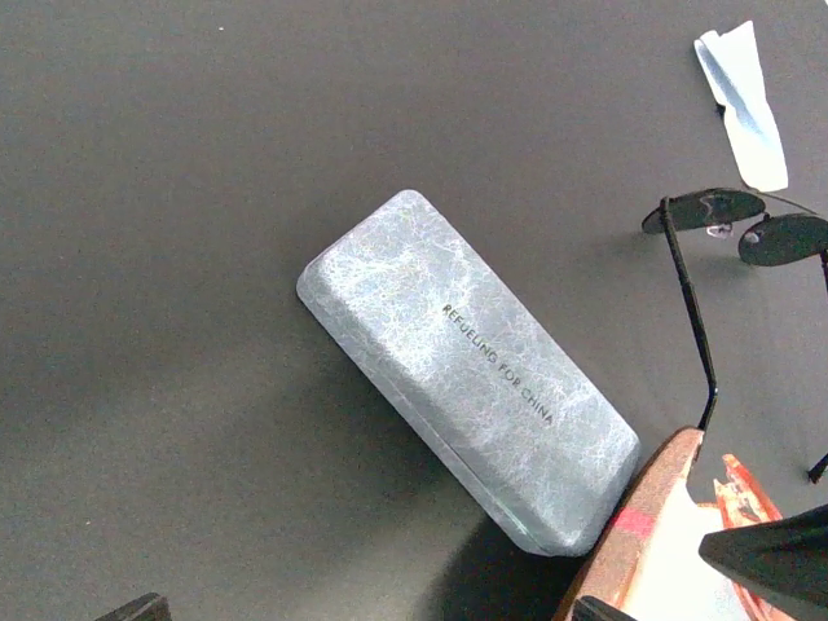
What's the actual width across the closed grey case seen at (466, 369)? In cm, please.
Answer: 7.1 cm.
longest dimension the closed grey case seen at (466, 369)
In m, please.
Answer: 0.159 m.
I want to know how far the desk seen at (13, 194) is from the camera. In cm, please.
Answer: 20.8 cm.
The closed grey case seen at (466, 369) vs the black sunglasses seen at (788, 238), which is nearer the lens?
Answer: The closed grey case.
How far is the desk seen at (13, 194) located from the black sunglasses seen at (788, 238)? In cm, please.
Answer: 42.0 cm.
